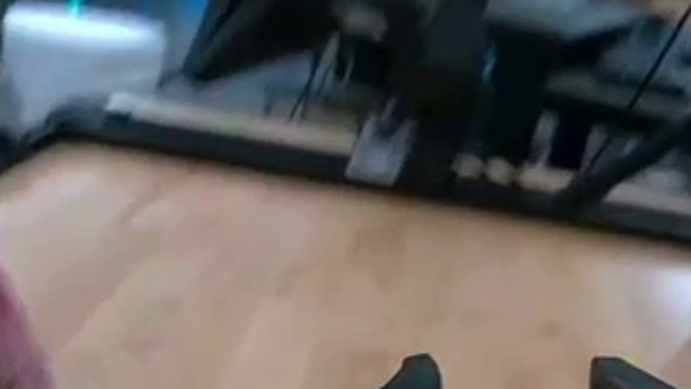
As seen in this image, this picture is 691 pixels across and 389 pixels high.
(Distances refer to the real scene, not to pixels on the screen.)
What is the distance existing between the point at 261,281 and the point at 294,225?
106mm

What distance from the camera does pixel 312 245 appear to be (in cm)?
60.2

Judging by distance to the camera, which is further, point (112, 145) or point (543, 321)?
point (112, 145)

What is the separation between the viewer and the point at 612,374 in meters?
0.095

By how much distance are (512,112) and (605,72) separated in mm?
159

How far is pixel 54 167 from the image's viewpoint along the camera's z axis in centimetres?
69.2

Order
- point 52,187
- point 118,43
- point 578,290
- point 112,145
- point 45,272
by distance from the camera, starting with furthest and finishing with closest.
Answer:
point 118,43 > point 112,145 > point 52,187 > point 578,290 > point 45,272

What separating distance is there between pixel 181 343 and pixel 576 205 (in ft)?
1.407

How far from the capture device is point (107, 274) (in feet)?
1.710

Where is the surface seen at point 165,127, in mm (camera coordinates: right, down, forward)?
(-181, -66, 789)

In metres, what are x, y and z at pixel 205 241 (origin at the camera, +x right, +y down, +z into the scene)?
(-0.107, 0.038, 0.589)

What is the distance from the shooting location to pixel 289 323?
485mm

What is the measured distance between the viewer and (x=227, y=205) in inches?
26.02

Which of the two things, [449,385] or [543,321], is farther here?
[543,321]

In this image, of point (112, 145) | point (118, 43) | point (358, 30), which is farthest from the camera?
point (118, 43)

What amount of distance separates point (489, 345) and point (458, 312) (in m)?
0.047

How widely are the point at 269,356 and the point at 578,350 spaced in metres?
0.217

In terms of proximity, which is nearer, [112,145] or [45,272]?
[45,272]

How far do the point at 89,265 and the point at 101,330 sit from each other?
0.282 ft

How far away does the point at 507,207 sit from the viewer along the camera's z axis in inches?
28.28

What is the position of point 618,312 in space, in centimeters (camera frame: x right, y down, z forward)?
(22.2, 9.5, 55.4)

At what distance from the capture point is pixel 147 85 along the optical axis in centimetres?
246.5

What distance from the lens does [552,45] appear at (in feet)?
3.663
